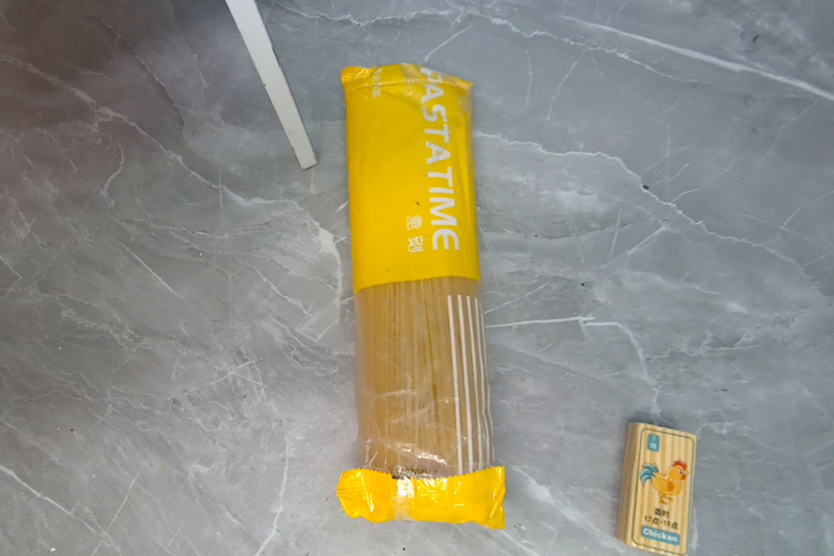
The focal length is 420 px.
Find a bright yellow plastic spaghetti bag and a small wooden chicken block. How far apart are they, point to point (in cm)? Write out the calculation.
Bright yellow plastic spaghetti bag: at (428, 473), depth ≈ 21.3 cm
Small wooden chicken block: at (659, 453), depth ≈ 22.4 cm
Difference in the image plane ≈ 12.4 cm
Depth difference = 22.4 - 21.3 = 1.1 cm
Distance = √(difference in the image plane² + depth difference²) = √(12.4² + 1.1²) = 12.4 cm
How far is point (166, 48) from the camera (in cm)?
34.2
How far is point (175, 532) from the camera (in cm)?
26.0
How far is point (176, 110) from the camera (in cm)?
32.8
